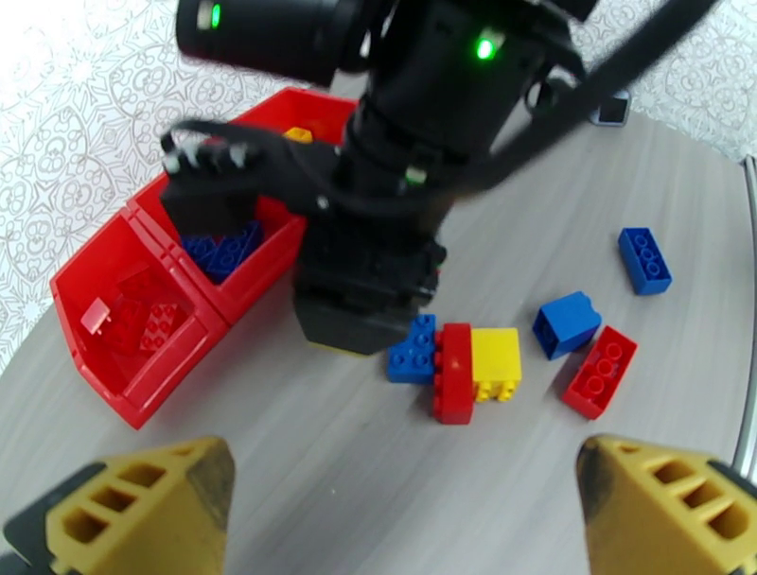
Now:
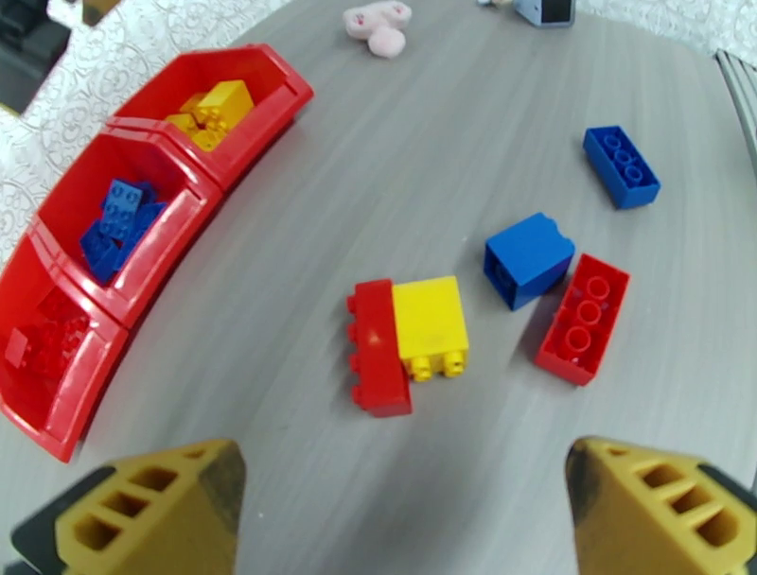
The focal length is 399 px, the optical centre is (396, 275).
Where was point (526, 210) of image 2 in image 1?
[569, 286]
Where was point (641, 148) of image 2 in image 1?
[662, 247]
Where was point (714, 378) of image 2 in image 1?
[692, 430]
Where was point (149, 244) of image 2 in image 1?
[261, 258]
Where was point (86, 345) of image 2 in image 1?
[186, 329]
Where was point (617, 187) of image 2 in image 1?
[638, 278]
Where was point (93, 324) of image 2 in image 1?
[196, 312]
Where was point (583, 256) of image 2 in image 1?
[606, 327]
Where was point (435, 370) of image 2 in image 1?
[492, 394]
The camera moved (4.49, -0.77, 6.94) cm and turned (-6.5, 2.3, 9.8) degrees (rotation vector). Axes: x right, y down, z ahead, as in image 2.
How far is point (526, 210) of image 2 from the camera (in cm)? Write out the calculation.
Same point in image 1: (569, 286)
Lens distortion: too large to triangulate
Estimated depth: about 24.6 cm
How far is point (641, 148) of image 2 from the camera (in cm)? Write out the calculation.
Same point in image 1: (662, 247)
Lens distortion: too large to triangulate
Estimated depth: about 26.2 cm
